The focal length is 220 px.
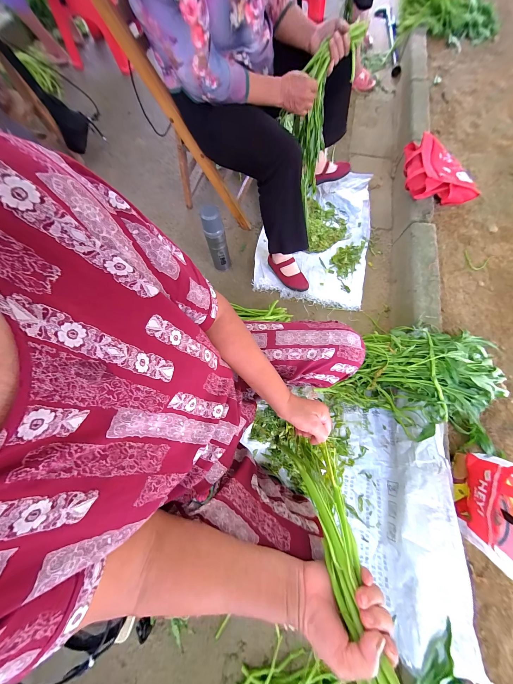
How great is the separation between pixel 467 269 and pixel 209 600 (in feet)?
4.17

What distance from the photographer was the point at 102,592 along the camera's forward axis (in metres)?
0.23

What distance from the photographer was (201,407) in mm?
329

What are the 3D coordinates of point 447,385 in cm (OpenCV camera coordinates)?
(57.1, 12.9, 66.3)

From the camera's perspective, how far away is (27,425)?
146mm

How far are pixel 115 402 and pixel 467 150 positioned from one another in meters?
1.86

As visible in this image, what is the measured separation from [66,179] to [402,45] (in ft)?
8.59

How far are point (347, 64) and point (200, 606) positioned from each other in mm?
1306

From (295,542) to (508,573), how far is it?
561mm

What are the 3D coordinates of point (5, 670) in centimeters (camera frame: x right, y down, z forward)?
(-17.7, 23.1, 15.6)

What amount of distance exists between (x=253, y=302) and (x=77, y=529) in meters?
0.86

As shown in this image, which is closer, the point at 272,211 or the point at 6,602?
the point at 6,602

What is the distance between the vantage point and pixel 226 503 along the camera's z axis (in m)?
0.35

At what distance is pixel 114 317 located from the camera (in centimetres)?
19.4

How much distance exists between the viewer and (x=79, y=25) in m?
1.44

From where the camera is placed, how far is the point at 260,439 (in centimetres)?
76.9

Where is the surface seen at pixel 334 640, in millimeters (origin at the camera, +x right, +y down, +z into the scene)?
(86, 325, 242)

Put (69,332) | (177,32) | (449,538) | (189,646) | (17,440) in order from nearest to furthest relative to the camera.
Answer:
(17,440)
(69,332)
(177,32)
(449,538)
(189,646)

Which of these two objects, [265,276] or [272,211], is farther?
[265,276]

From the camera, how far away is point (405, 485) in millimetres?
657

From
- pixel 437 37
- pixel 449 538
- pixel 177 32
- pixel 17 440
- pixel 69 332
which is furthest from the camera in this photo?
pixel 437 37

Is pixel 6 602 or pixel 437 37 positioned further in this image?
pixel 437 37

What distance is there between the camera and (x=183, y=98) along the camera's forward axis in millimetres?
657
